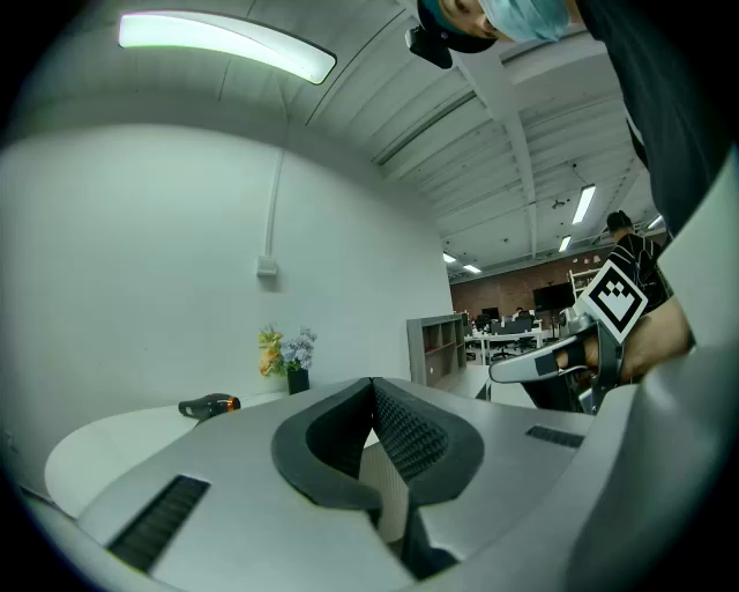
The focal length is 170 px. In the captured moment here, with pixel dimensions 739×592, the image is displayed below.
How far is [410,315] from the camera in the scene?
1431 millimetres

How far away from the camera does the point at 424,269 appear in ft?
5.558

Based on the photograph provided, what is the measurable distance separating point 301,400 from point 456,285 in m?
4.956

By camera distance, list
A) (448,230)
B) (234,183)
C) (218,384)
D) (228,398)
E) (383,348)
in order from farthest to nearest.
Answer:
1. (448,230)
2. (383,348)
3. (234,183)
4. (218,384)
5. (228,398)

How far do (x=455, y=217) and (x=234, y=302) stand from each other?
304.7 cm

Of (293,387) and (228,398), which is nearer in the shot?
(228,398)

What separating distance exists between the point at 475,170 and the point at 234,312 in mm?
2577

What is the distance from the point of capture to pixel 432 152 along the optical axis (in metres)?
1.300

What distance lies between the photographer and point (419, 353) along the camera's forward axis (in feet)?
4.182

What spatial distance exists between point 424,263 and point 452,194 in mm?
1233

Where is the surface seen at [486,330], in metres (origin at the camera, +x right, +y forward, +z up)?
(2.463, 3.185, -0.750)

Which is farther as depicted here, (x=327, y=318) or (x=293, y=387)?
(x=327, y=318)

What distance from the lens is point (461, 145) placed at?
1311 mm

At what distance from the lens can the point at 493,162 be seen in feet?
4.701

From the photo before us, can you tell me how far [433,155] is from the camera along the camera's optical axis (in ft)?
4.887

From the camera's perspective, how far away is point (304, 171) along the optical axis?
98.9 cm

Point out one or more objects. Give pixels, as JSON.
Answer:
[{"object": "dryer", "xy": [210, 404]}]

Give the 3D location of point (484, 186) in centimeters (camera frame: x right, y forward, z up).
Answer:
(153.0, 183.3, 141.8)
